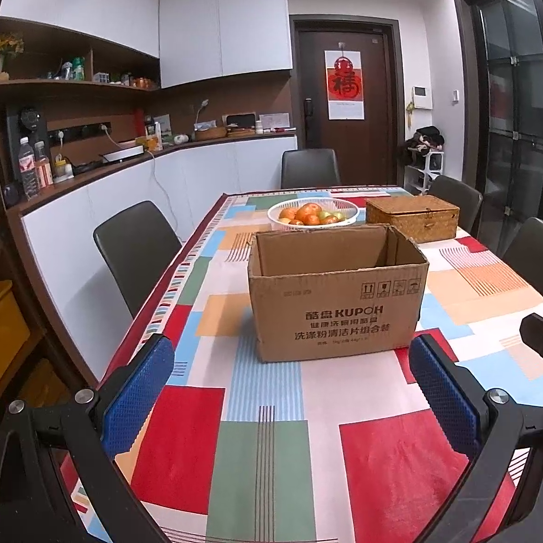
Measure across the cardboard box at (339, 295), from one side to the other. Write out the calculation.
Actual size ≈ 20.3 cm
Edge pixels: (335, 227), (344, 355)
Apparent size = sqrt((344 - 335)^2 + (355 - 227)^2) = 128 px
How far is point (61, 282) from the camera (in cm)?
77.3
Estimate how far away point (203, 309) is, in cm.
52.8
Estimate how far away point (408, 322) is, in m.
0.375
